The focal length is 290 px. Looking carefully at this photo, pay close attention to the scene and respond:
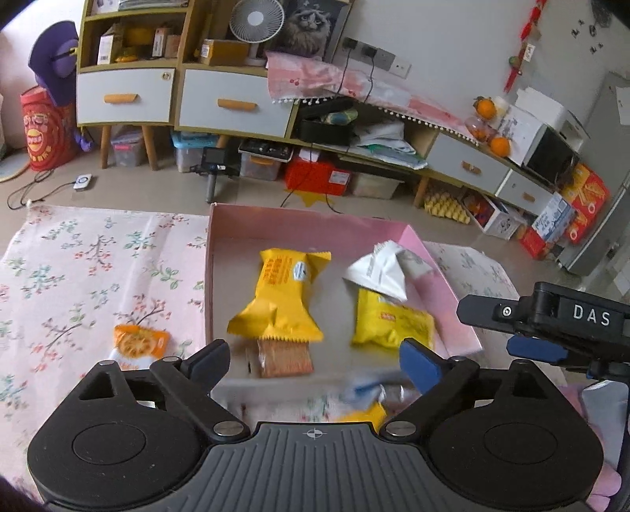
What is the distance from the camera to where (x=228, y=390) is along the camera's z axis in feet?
0.571

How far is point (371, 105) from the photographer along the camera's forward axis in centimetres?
89.2

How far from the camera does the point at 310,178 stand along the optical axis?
103.6 cm

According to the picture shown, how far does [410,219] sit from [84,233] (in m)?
1.146

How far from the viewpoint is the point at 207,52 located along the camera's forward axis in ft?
2.125

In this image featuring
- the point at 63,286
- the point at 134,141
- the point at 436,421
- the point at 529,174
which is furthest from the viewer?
the point at 529,174

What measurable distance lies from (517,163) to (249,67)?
120.6 cm

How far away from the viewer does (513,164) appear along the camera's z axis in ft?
3.613

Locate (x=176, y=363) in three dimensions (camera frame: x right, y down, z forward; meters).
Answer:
(-0.049, 0.033, 0.093)

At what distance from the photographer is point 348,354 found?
262mm

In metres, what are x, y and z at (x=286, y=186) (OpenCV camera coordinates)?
(-0.110, -0.317, 1.062)

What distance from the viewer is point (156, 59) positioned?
0.670 metres

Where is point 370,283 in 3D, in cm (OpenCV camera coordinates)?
(5.6, 1.2, 30.0)

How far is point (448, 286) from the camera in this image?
1.000 ft

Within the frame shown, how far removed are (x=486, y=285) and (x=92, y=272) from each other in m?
0.536

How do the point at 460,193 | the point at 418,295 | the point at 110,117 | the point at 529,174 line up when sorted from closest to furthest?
the point at 418,295 → the point at 110,117 → the point at 529,174 → the point at 460,193

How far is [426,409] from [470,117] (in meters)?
1.504

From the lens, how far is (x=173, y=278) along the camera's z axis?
267 millimetres

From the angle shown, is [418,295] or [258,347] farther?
[418,295]

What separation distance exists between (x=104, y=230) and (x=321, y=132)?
2.606ft

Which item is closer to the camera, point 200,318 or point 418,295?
point 200,318

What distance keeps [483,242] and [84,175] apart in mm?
1754

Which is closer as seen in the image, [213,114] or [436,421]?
[436,421]
